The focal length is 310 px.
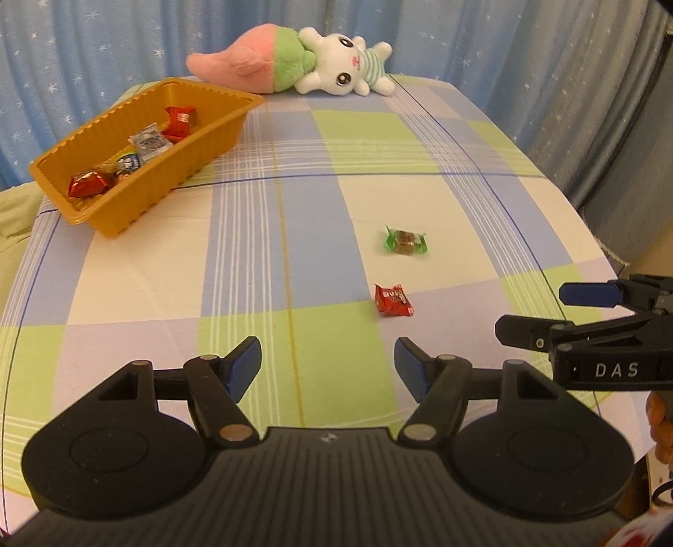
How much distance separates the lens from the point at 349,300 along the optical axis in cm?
26.8

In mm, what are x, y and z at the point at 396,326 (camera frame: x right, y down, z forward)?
(56, 50, 257)

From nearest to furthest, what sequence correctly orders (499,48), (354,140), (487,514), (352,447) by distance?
(487,514) < (352,447) < (354,140) < (499,48)

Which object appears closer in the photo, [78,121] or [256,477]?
[256,477]

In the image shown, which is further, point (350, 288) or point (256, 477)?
point (350, 288)

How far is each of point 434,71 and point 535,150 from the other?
2.243ft

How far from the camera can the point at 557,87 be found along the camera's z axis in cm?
77.6

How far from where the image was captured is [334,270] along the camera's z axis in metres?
0.286

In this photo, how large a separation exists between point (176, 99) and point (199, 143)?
0.611ft

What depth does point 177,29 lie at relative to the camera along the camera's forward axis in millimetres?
510

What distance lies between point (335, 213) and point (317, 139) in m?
0.149

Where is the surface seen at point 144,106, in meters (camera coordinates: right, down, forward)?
(-0.280, -0.243, 0.371)

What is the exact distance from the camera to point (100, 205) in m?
0.218

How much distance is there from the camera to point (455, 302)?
0.906 ft

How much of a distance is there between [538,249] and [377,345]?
0.835ft

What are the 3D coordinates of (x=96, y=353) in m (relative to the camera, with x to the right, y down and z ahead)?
(-0.201, 0.075, 0.209)

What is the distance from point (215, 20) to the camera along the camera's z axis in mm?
528

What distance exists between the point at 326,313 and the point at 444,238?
15.8 centimetres

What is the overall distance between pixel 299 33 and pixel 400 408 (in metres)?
0.562

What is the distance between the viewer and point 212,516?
36 millimetres

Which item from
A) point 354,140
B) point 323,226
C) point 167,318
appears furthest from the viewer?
point 354,140

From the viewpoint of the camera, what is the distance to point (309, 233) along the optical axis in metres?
0.310

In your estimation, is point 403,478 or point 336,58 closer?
point 403,478
